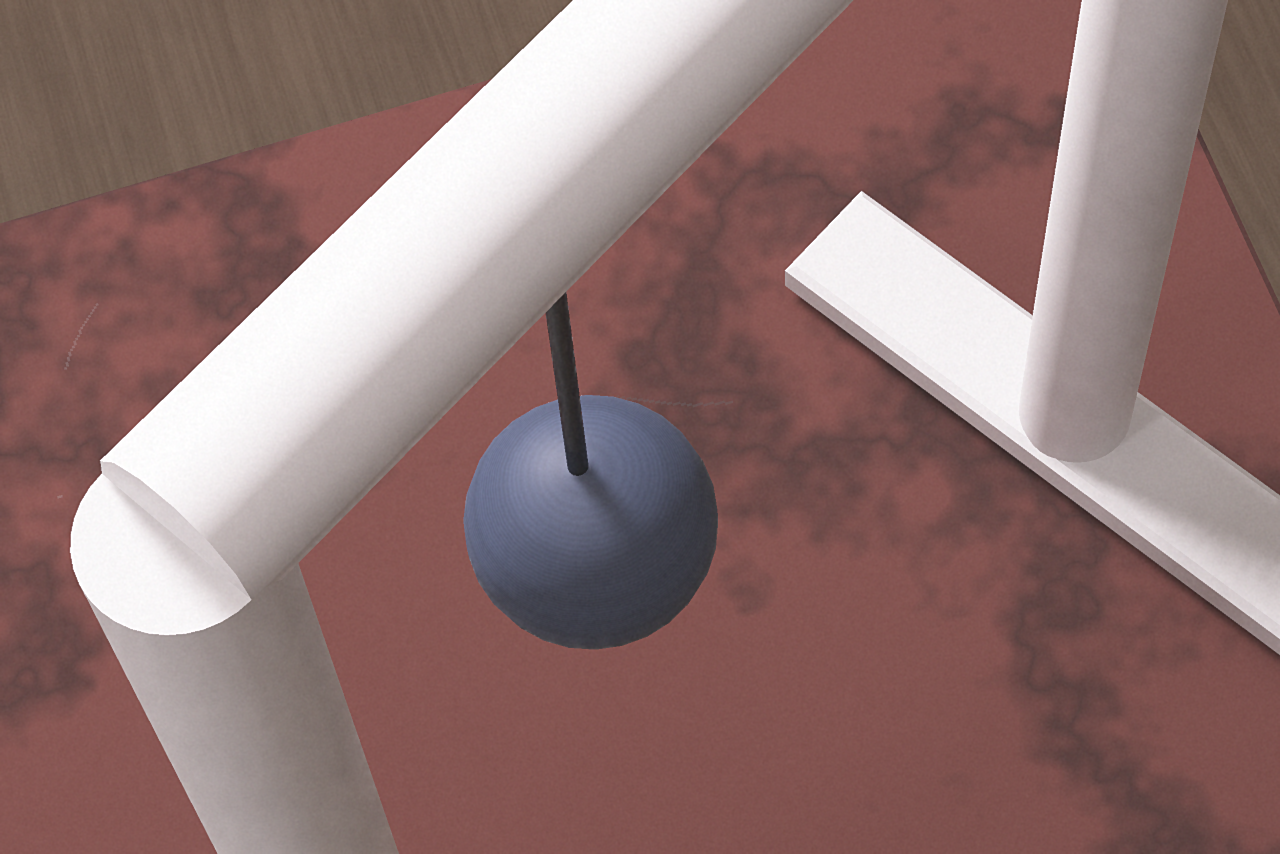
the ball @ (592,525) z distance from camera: 20.4 inches.
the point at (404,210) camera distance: 16.5 inches.
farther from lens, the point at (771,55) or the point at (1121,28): The point at (1121,28).
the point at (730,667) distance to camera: 30.4 inches.
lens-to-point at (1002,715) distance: 30.1 inches.
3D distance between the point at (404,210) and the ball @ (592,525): 4.4 inches.
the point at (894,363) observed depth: 31.4 inches.
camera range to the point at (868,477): 31.2 inches.
